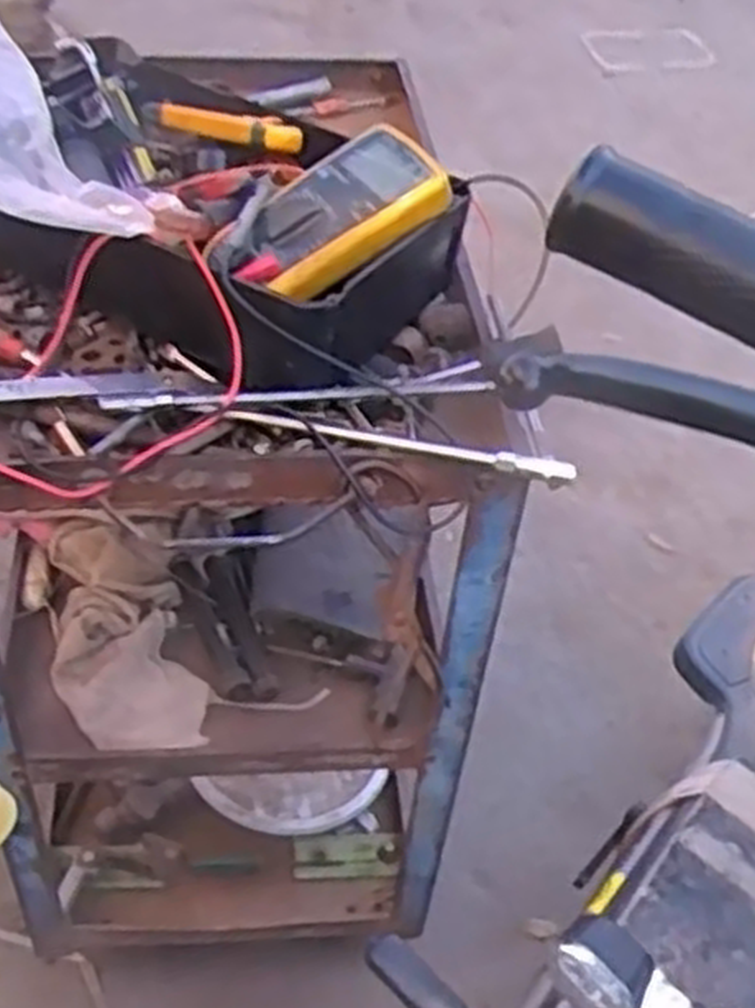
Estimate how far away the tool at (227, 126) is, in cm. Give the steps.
Opposite edges: (152, 113), (304, 141)
Actual size parallel to the image plane: about 11.9 cm
Apparent size = sqrt((304 - 152)^2 + (141 - 113)^2) = 155 px
Focal length: about 1110 px
Depth = focal length * actual size / apparent size = 1110 * 11.9 / 155 = 85.2 cm
